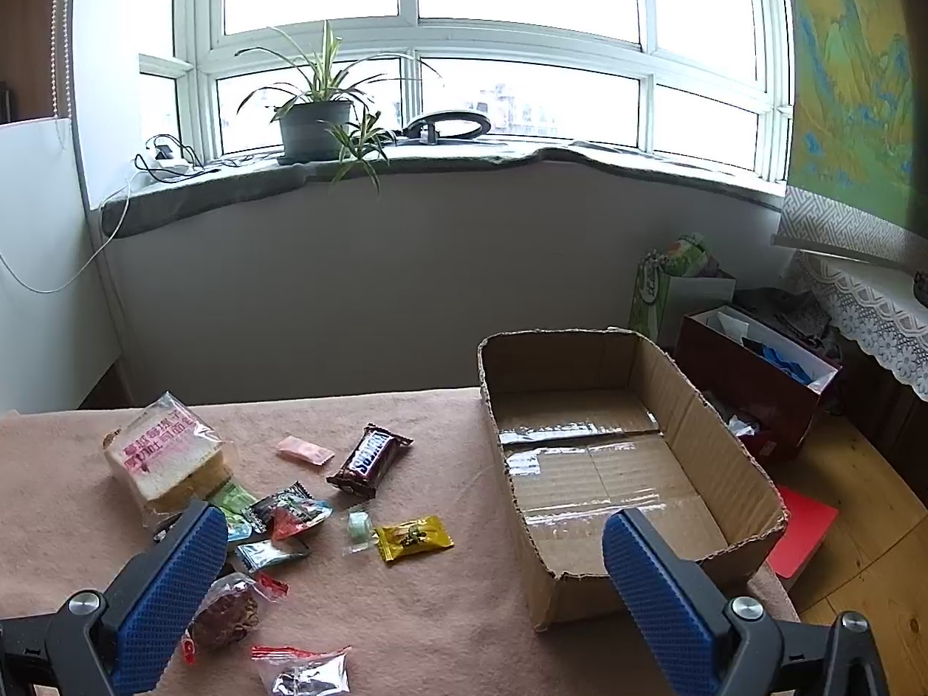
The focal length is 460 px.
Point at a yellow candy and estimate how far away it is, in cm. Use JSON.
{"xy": [413, 537], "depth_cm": 28.7}
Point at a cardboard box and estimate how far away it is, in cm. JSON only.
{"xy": [616, 474], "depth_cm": 32.6}
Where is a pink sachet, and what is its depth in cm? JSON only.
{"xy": [304, 450], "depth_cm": 36.9}
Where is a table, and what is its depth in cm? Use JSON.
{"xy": [483, 688], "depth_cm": 19.8}
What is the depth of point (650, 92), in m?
1.277
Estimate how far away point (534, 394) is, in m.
0.425
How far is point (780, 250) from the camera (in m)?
0.836
